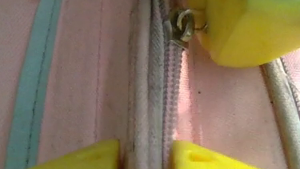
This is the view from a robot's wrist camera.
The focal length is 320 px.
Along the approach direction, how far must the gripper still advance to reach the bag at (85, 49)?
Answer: 4.7 cm
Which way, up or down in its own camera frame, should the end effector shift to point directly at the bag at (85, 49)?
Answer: up
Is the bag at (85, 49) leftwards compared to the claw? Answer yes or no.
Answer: yes
